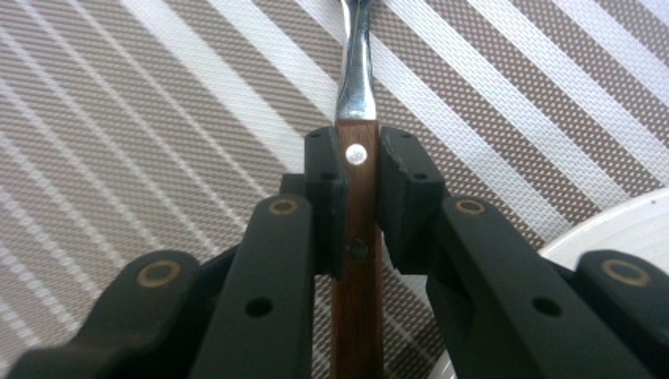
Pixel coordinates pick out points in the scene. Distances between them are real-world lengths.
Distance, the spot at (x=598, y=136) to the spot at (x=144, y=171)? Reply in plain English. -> Measured in 3D, the distance from the spot at (x=598, y=136) to the spot at (x=144, y=171) is 0.160 meters.
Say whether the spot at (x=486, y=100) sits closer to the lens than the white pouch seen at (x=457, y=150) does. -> I don't see any white pouch in this image.
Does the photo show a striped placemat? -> Yes
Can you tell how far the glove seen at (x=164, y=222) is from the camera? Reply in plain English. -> The camera can't see the glove from here.
